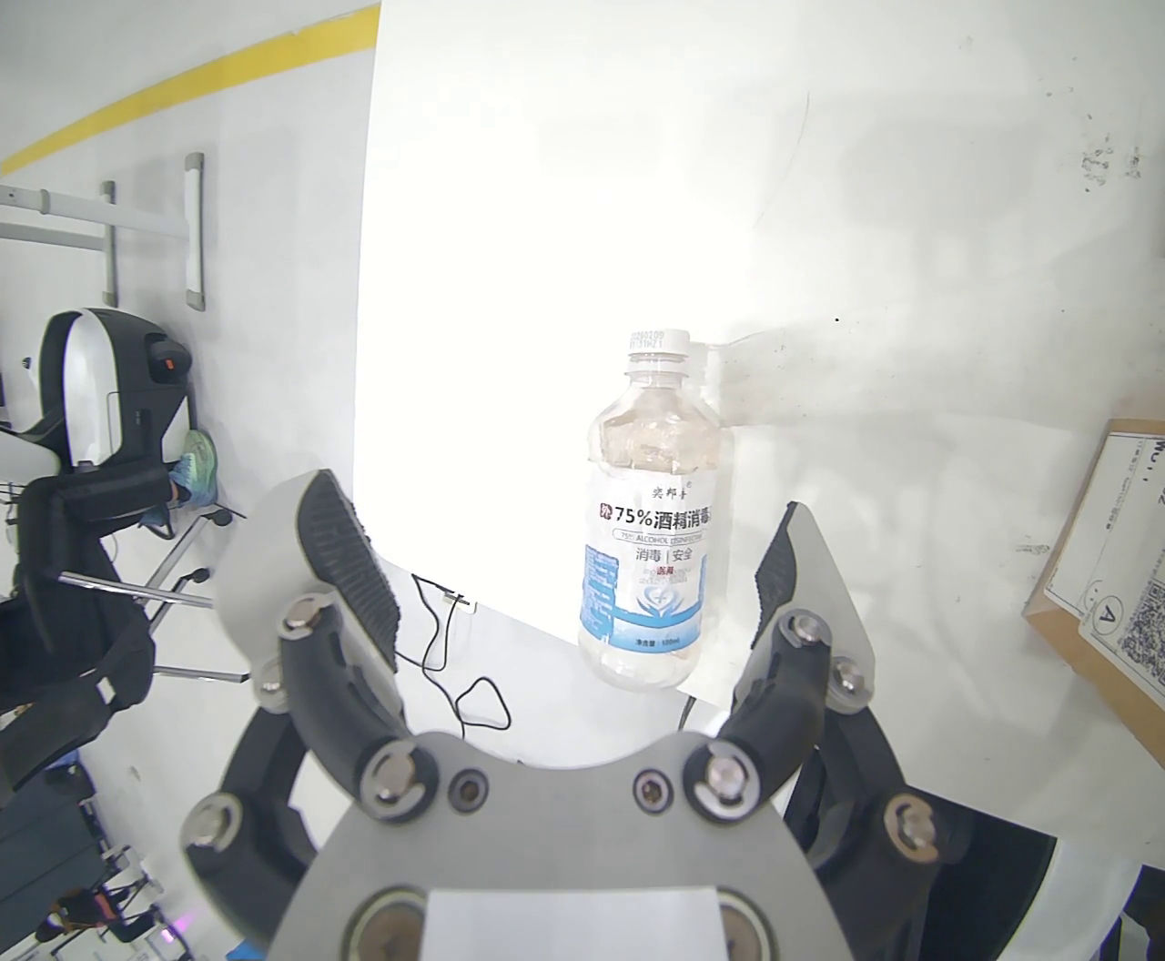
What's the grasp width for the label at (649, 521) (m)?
About 0.060 metres across.
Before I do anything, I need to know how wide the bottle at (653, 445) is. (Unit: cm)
6.1 centimetres wide.
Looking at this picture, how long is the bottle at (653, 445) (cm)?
Roughly 17.4 centimetres.
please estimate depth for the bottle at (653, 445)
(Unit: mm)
It's 197 millimetres away.
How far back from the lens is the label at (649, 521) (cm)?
20.2 centimetres or so.
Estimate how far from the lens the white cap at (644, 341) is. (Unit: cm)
19.8 centimetres from the camera.
